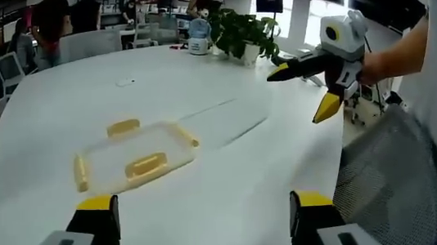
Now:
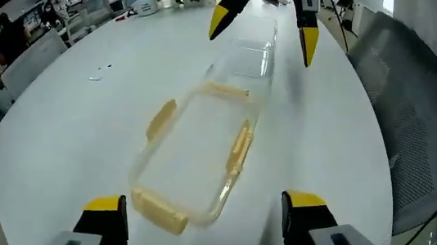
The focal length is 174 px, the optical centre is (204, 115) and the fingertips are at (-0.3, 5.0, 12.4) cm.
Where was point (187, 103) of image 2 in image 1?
[150, 130]
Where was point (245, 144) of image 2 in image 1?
[153, 169]
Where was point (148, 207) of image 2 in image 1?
[78, 171]
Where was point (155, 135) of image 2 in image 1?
[113, 134]
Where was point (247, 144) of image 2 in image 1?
[156, 172]
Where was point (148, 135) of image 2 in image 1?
[109, 132]
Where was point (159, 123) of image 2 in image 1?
[120, 130]
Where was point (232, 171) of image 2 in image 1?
[130, 178]
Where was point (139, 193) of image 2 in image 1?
[80, 161]
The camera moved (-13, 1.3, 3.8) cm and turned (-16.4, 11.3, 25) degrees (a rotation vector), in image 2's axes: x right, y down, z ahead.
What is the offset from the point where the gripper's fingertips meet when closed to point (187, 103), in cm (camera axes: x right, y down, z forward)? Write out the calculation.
Match in image 1: (150, 130)
Lens distortion: small
With the camera's turn undone = (150, 130) rotated by (16.4, -11.3, -25) degrees = (112, 112)
Disparity in x = 112 - 187 = -75 px
Pixels from centre = 112 - 204 = -92 px
Depth = (focal length * move right - pixels from centre * move ahead) / disparity = (174 * (-13) - (-92) * 3.8) / (-75) = (-2262 - (-349.6)) / (-75) = -1912.4 / (-75) = 25.5 cm
Right of the camera = (x - centre x) * depth / focal length = (187 - 204) * 25.5 / 174 = -2.5 cm
Down from the camera = (y - centre y) * depth / focal length = (103 - 115) * 25.5 / 174 = -1.8 cm
From the fingertips = (right, down, depth) - fingertips = (-2.5, -1.8, 25.5) - (-0.3, 5.0, 12.4) = (-2.2, -6.8, 13.1) cm
Between the fingers? no
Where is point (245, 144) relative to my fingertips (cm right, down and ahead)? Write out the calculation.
Match in image 1: (153, 169)
Lens distortion: small
With the camera's turn undone = (153, 169) rotated by (16.4, -11.3, -25) degrees = (137, 144)
Disparity in x = 137 - 245 = -108 px
Pixels from centre = 137 - 204 = -67 px
Depth = (focal length * move right - pixels from centre * move ahead) / disparity = (174 * (-13) - (-67) * 3.8) / (-108) = (-2262 - (-254.6)) / (-108) = -2007.4 / (-108) = 18.6 cm
Right of the camera = (x - centre x) * depth / focal length = (245 - 204) * 18.6 / 174 = 4.4 cm
Down from the camera = (y - centre y) * depth / focal length = (144 - 115) * 18.6 / 174 = 3.1 cm
From the fingertips = (right, down, depth) - fingertips = (4.4, 3.1, 18.6) - (-0.3, 5.0, 12.4) = (4.7, -1.9, 6.2) cm
Between the fingers? no
